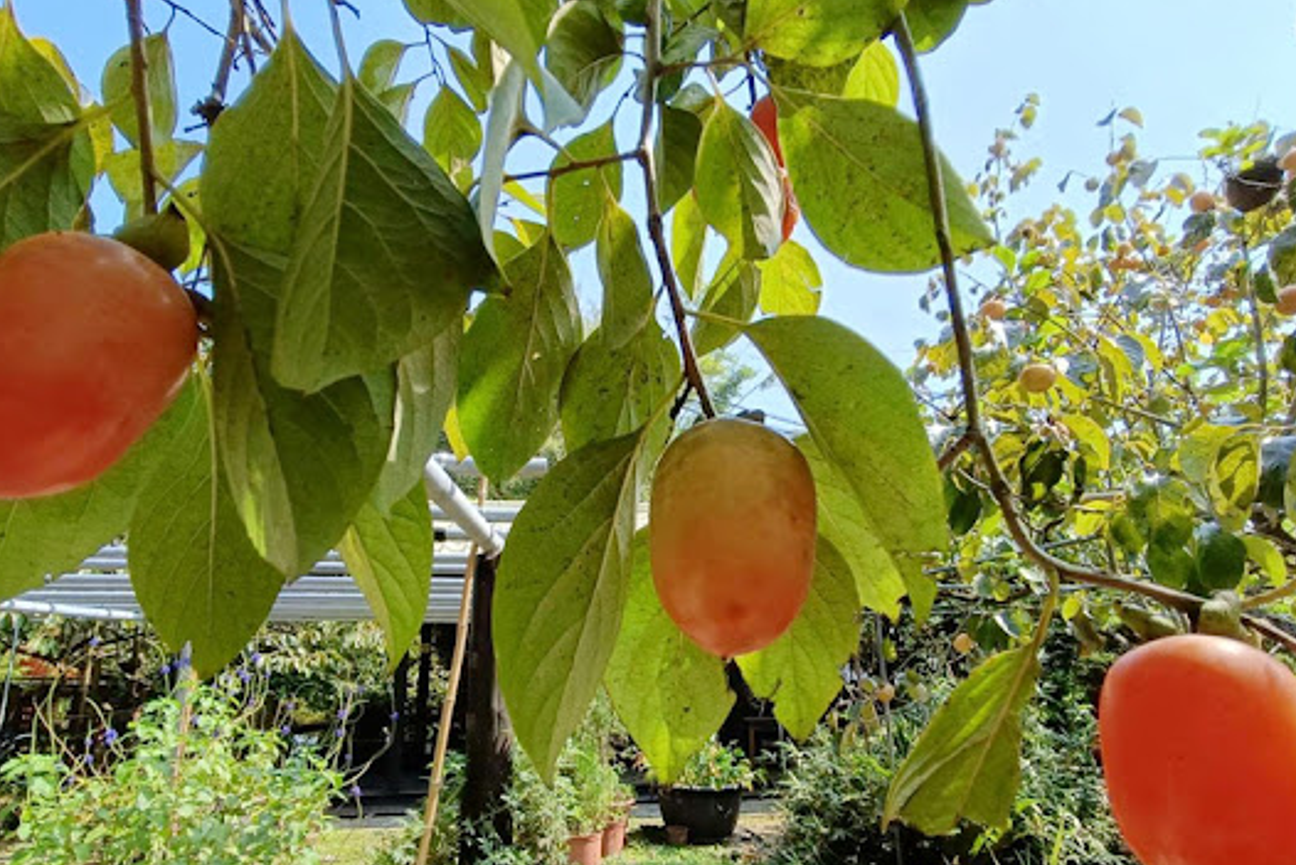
Please compare the potted plant at (708, 794) and the green leaf at (565, 592) and say which is nearer to the camera.
1) the green leaf 2) the potted plant
Answer: 1
How far does the thin twig at (967, 365) lie from the point of view of this shot?
1) 7.6 centimeters 2) 50.4 centimeters 3) 26.8 centimeters 4) 14.3 centimeters
Answer: 3
What's the depth to the ripe persimmon at (50, 365)?
1) 43.6 centimeters 2) 22.7 centimeters
Answer: 2
